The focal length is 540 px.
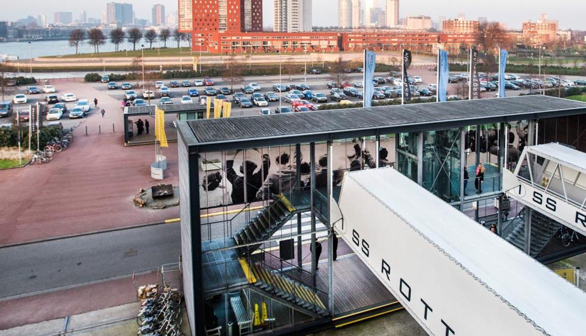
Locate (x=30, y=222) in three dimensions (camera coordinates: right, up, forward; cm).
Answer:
(-1042, -217, 2267)

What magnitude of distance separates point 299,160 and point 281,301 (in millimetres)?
3643

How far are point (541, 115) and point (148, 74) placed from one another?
195ft

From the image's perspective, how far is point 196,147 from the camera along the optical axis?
1220cm

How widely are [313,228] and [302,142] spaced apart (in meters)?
2.39

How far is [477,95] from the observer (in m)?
49.3

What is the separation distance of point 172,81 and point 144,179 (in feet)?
148

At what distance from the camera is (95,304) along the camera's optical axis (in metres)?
15.9

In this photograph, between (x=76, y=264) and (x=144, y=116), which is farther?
(x=144, y=116)

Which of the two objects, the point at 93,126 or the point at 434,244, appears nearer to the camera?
the point at 434,244

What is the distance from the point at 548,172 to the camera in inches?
622

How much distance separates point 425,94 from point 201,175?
153ft

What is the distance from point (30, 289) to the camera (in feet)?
55.7

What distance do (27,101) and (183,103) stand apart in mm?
25602

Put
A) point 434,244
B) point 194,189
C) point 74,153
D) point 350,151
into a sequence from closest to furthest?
point 434,244 < point 194,189 < point 350,151 < point 74,153

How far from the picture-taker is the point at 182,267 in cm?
1625

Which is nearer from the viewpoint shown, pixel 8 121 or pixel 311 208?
pixel 311 208

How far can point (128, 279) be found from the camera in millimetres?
17331

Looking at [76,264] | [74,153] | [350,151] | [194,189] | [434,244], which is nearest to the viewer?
[434,244]

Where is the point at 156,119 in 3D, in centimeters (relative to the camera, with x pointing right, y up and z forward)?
(-705, 257, 2891)

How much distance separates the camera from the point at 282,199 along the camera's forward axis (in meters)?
14.0

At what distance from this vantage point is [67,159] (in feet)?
109

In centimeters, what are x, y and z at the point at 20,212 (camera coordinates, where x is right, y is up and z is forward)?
(-1144, -185, 2398)
